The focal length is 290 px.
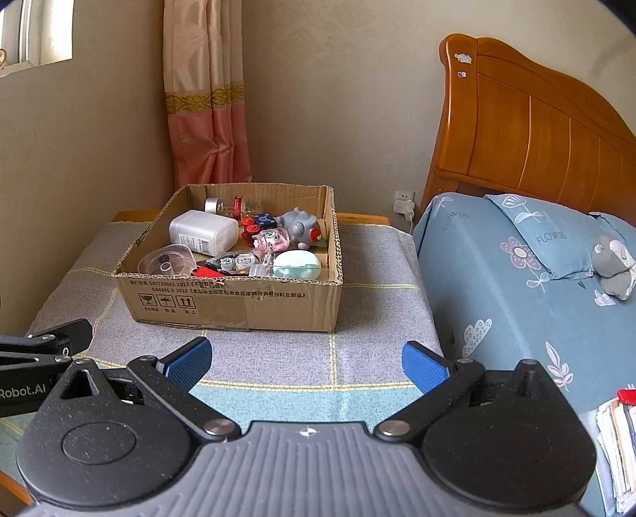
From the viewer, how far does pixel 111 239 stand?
45.0 cm

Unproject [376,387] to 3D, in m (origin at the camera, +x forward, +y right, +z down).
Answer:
(0.285, 0.072, 0.117)

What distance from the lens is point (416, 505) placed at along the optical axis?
0.113 ft

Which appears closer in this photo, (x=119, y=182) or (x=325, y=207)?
(x=325, y=207)

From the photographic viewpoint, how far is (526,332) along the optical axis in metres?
0.479

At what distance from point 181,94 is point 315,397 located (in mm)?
789

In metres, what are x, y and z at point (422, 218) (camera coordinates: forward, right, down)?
(1.004, 0.420, -0.199)

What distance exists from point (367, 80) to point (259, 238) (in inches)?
34.03

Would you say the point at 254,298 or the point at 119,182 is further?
the point at 119,182

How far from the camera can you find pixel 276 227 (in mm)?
440

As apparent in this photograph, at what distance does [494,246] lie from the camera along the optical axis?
70.7 cm

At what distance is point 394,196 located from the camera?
1191mm

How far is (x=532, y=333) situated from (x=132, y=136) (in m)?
1.040

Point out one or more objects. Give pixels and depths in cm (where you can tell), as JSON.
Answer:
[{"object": "mint green case", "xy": [296, 265], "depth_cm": 36.5}, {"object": "clear plastic container", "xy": [167, 261]}, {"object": "blue sheet", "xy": [517, 278], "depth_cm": 60.7}, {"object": "cardboard box", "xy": [239, 306], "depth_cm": 30.3}, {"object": "cloth-covered table", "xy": [378, 278], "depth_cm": 41.5}, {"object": "white bottle", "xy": [203, 233], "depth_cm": 37.6}]

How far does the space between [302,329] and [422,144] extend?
101.6 cm

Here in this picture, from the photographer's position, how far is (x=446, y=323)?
780 millimetres

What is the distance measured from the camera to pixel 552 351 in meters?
0.435
